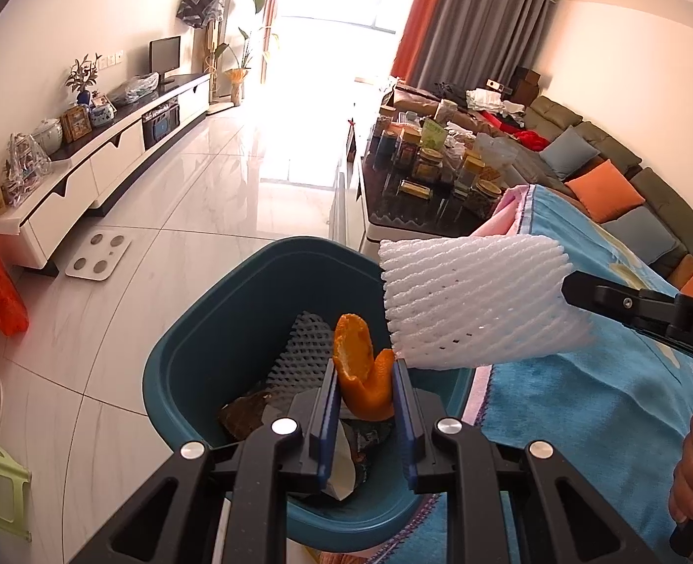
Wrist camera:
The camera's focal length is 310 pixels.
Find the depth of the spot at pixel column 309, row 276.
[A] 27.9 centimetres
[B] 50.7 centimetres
A

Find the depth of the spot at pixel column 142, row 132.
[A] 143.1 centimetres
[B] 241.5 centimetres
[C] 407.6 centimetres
A

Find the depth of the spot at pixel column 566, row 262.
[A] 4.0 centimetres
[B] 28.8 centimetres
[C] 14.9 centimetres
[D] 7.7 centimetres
C

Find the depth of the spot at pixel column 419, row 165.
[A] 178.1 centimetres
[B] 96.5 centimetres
B

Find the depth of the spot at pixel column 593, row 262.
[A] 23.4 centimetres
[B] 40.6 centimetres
A

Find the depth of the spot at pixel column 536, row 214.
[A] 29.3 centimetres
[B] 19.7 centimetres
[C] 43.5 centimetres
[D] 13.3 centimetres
A

